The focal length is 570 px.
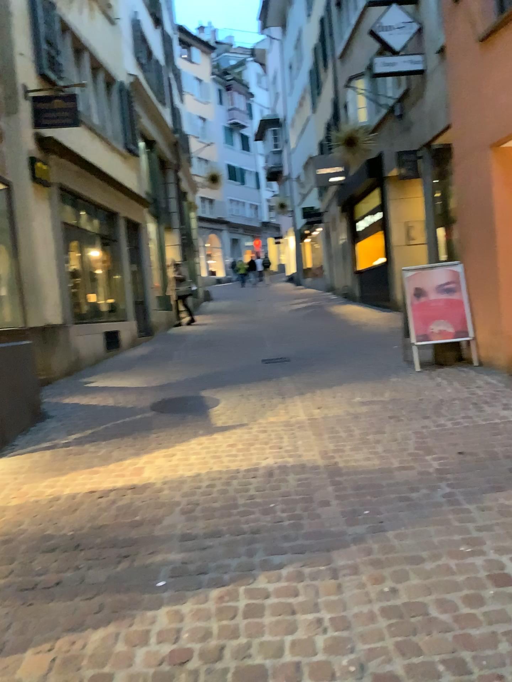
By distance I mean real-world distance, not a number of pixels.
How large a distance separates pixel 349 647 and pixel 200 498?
1.50 metres

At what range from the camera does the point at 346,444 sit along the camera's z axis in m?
4.05

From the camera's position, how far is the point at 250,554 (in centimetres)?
263

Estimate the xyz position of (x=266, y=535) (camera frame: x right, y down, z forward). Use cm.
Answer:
(6, 100, 280)

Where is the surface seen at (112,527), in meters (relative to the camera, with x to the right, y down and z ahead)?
(-0.76, 1.03, 3.00)

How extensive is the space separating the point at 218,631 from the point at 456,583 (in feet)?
3.14

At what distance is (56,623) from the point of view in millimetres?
2207

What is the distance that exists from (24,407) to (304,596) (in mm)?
3391

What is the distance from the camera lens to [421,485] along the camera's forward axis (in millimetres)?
3236

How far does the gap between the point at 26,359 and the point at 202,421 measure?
1.61m

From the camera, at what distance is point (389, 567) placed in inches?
95.5

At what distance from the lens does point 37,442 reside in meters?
4.51

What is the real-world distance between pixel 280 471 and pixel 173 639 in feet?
5.45

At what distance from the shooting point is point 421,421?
4.40m

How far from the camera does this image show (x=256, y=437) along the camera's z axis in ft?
14.5

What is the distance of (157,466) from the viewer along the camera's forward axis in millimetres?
3883

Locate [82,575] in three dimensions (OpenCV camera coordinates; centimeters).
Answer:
(-78, 109, 255)
